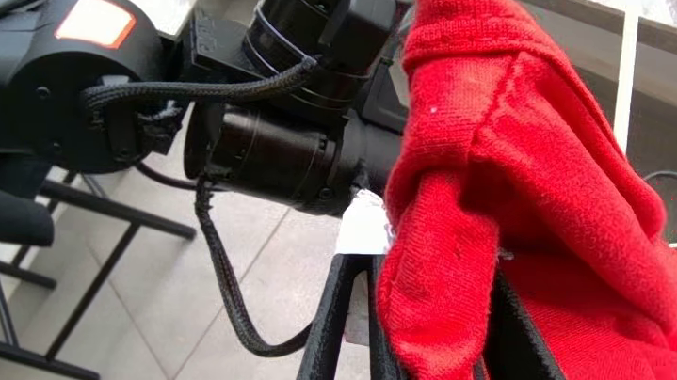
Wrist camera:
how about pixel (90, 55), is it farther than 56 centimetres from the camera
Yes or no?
No
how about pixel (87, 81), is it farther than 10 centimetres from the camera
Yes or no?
Yes
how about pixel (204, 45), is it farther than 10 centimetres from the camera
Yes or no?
Yes
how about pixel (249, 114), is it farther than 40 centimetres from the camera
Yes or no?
No
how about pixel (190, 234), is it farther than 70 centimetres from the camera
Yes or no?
Yes
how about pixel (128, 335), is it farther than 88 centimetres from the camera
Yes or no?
Yes
